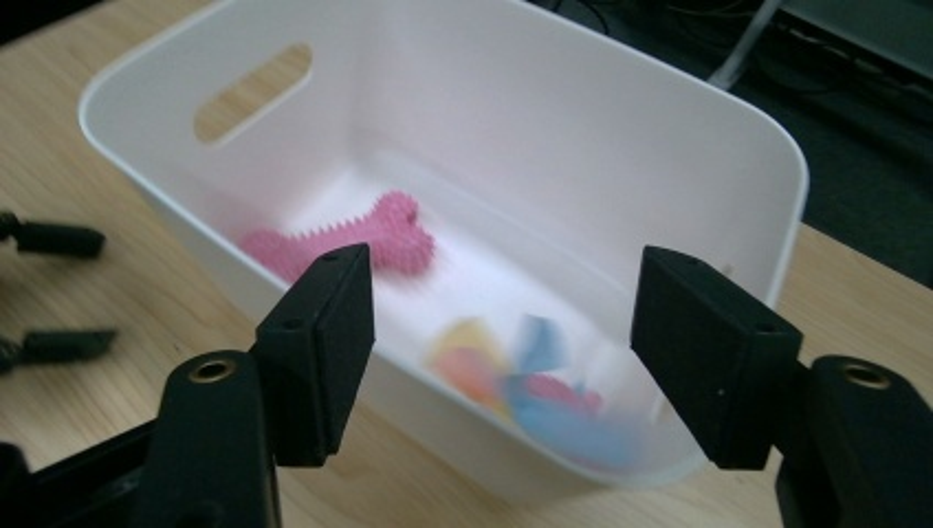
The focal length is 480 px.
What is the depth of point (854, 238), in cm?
119.2
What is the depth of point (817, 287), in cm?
34.5
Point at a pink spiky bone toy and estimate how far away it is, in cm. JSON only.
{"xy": [386, 229], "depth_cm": 29.9}
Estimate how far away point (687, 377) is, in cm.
8.4
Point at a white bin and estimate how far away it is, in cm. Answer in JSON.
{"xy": [571, 157], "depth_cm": 28.1}
